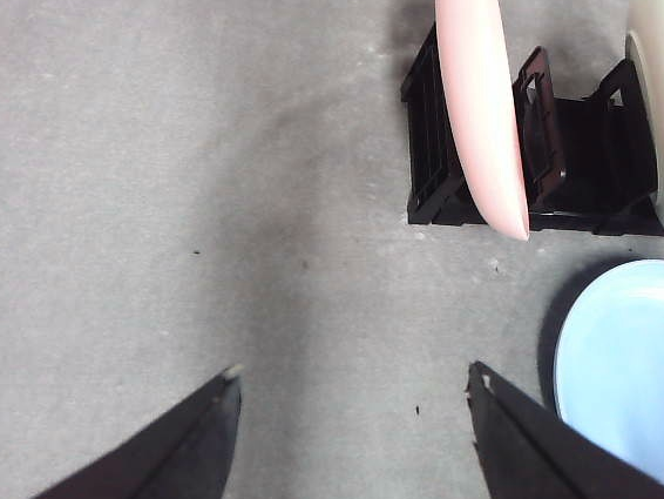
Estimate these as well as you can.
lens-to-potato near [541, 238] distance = Potato not visible.
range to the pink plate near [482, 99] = 27 centimeters.
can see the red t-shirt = Nope.
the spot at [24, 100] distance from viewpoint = 37 centimeters.
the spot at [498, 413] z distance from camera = 10 centimeters.
